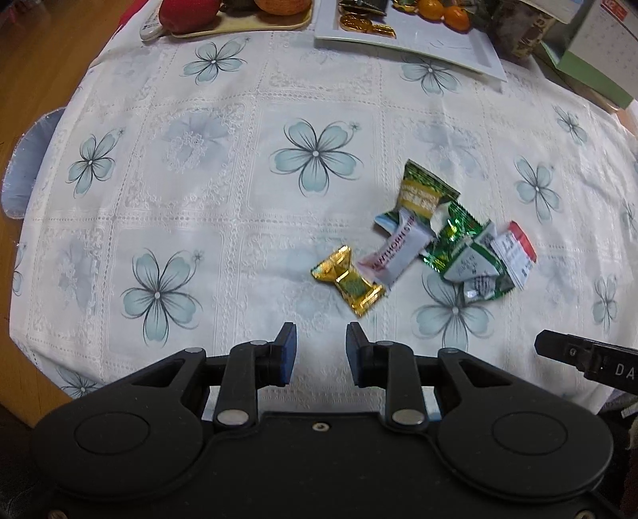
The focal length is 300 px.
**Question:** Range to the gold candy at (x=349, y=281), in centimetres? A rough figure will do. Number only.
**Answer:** 22

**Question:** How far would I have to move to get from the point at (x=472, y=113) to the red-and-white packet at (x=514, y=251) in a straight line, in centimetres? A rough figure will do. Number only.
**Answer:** 17

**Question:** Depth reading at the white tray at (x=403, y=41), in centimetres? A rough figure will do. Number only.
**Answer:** 27

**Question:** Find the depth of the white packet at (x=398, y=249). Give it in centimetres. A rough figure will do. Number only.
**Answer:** 22

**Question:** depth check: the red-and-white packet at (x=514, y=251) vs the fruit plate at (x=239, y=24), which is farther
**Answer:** fruit plate

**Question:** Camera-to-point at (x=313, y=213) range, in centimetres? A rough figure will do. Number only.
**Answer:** 25

